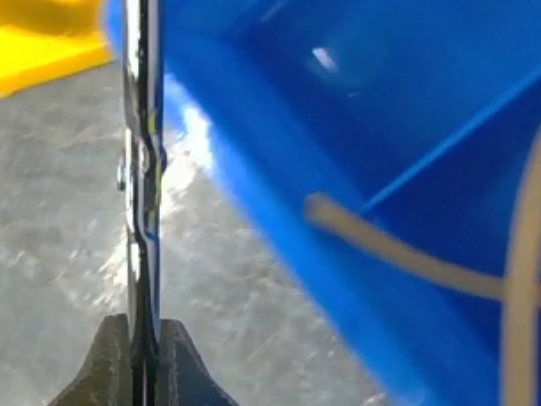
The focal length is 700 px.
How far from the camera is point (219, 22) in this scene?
0.235 m

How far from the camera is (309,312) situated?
0.274 meters

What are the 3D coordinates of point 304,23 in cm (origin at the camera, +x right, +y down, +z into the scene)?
(1.1, -6.4, 25.8)

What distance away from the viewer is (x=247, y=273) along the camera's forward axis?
280 mm

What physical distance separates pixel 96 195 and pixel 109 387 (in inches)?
8.21

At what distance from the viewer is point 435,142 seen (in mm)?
250

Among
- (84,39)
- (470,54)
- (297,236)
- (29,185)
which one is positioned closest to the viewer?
(297,236)

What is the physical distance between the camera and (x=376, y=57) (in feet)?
0.832

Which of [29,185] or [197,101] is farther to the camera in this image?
[29,185]

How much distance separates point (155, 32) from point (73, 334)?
239mm

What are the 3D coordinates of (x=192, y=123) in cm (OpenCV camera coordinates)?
(-2.1, -2.2, 18.8)

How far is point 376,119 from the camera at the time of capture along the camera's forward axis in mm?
255

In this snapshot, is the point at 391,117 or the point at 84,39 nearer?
the point at 391,117

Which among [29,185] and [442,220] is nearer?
[442,220]

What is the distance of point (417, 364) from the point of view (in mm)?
179

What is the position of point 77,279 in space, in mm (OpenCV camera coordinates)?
(-88, 35, 305)

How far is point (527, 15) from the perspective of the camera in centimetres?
23.9

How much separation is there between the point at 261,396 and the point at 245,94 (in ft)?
0.417

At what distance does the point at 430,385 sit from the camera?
0.583 feet

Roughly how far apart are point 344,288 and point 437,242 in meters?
0.080

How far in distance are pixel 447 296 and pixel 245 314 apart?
79 mm

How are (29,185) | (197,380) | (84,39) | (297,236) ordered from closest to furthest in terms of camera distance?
1. (197,380)
2. (297,236)
3. (84,39)
4. (29,185)

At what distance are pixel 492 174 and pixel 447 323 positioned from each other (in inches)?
2.08
